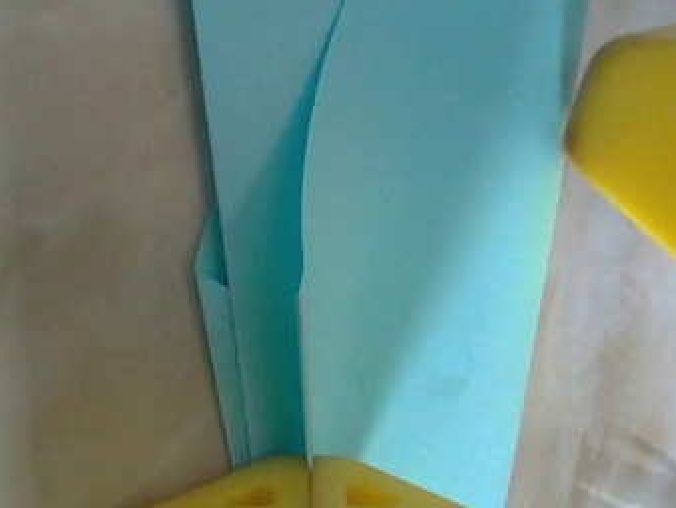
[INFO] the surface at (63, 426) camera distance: 2.8 in.
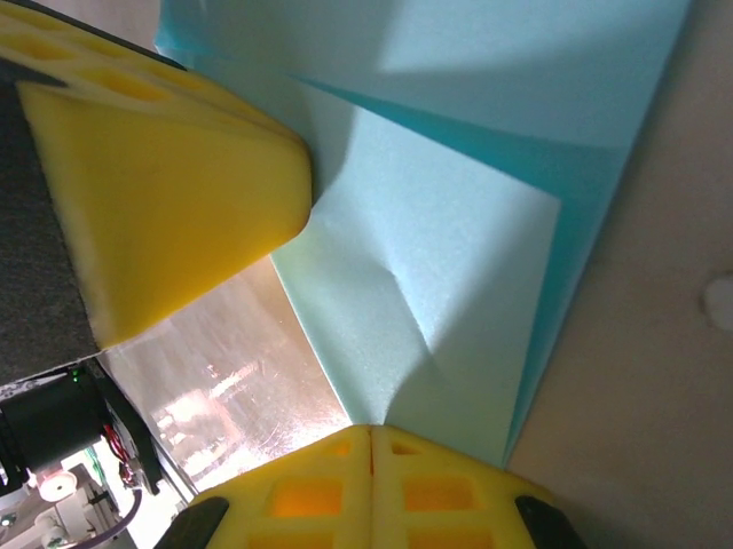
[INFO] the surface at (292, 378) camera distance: 4.5 in.
